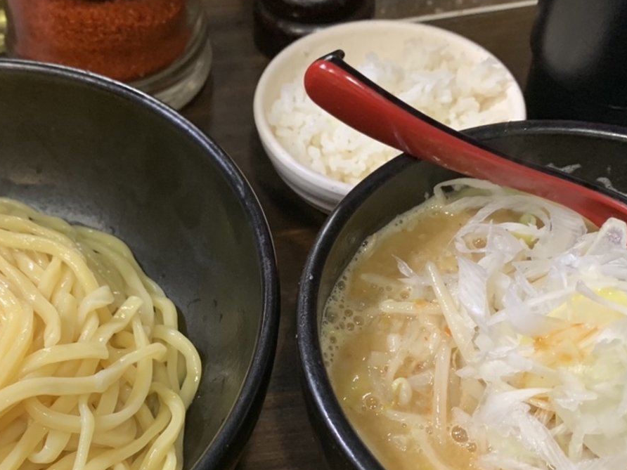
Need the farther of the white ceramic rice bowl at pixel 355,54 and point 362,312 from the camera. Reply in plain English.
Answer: The white ceramic rice bowl at pixel 355,54 is the farther one.
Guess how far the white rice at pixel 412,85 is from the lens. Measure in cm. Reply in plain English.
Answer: About 54.3cm from the camera.
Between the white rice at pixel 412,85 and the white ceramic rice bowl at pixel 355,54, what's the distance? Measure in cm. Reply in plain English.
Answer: Around 4.0cm.
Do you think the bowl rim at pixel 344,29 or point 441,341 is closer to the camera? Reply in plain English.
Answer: point 441,341
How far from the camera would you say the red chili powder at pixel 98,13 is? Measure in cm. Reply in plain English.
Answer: 52.7cm from the camera.
